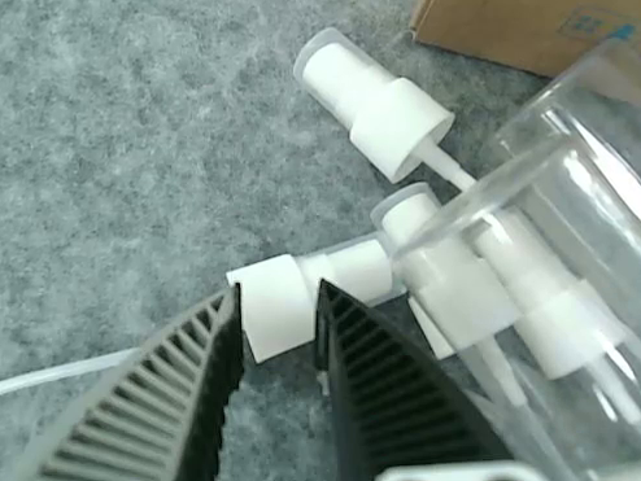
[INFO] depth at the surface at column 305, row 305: 5.8 inches
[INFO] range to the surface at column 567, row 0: 5.9 inches
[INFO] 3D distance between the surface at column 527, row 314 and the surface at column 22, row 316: 5.2 inches
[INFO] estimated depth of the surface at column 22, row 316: 6.3 inches
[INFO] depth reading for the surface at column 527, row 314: 5.6 inches
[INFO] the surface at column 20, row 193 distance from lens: 6.5 inches
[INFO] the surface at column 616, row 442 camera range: 5.6 inches
